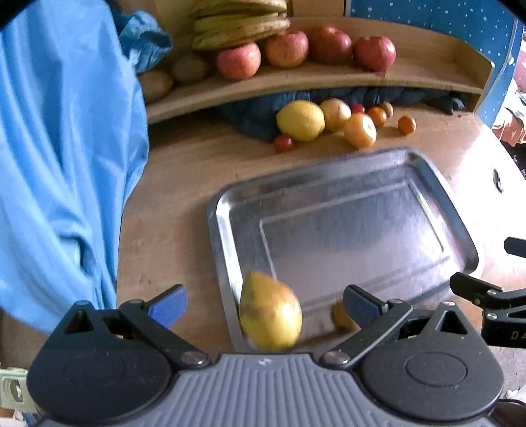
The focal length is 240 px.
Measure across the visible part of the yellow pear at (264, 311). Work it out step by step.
Physical span ≈ 5.2 cm
Opposite edges: (239, 307), (302, 317)
Span in pixels = √((302 − 239)² + (317 − 307)²) = 64 px
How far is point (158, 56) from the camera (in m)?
0.25
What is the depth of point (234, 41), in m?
0.24
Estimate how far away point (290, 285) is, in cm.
23.5
